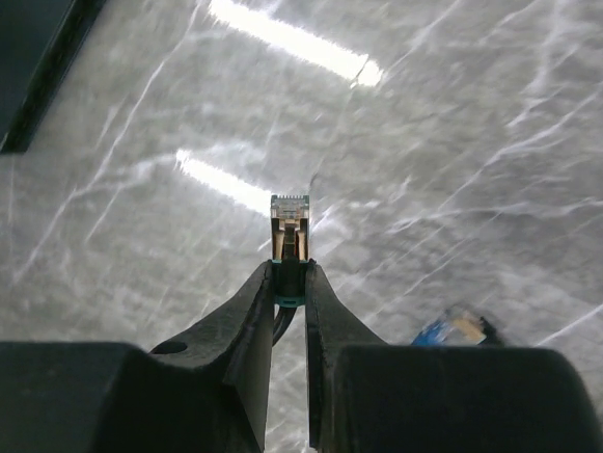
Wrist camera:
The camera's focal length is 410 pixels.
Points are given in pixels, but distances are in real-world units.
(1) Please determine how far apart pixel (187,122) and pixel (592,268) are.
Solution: 26.2cm.
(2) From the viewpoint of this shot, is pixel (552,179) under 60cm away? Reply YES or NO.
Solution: YES.
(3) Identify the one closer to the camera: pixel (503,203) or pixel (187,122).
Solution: Pixel (503,203).
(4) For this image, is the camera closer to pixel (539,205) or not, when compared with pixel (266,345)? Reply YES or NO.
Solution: NO.
